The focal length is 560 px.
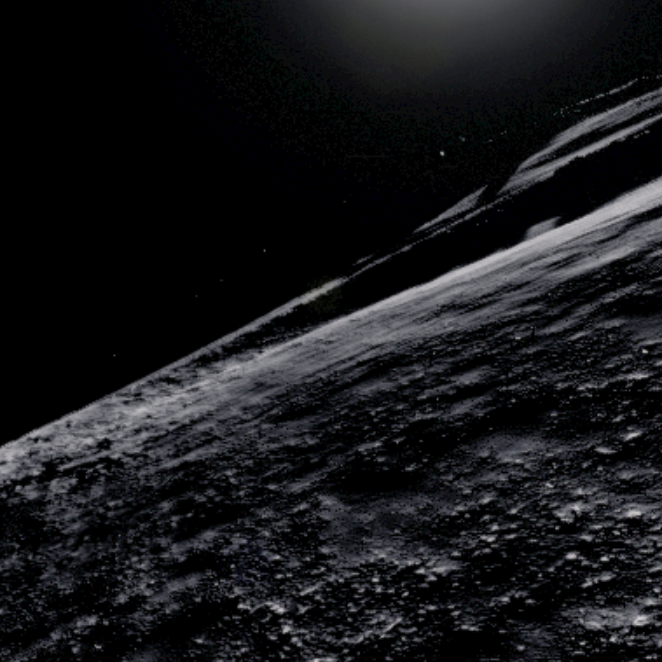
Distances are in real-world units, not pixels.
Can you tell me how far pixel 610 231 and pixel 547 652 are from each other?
10638mm

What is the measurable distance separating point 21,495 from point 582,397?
14643 mm

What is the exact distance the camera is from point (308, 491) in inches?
265

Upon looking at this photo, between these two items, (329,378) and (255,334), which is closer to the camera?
(329,378)

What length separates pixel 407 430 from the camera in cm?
706

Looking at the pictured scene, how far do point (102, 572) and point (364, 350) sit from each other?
281 inches

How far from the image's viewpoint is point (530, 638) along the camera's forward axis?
3.29 m

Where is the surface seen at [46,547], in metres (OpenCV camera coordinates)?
(-5.36, 4.09, 9.65)

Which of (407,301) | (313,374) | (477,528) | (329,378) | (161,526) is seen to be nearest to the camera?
(477,528)

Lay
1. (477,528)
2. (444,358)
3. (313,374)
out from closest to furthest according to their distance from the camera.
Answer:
(477,528), (444,358), (313,374)

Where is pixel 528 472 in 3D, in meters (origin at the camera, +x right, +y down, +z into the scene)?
(1.75, 1.30, 5.01)

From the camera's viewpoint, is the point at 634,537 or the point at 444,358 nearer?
the point at 634,537

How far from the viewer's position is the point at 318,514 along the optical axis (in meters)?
6.07

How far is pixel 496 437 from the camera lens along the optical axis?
586 cm

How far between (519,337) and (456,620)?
5.22 m

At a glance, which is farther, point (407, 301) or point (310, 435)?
point (407, 301)

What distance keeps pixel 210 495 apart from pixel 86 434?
1495cm

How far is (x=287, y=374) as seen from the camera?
14407 mm

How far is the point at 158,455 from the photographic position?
12261 mm

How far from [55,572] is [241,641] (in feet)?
17.7

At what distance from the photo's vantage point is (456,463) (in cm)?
573

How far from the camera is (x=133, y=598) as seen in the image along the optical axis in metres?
6.20

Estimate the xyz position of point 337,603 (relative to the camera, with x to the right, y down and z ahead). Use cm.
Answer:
(6, 232, 445)
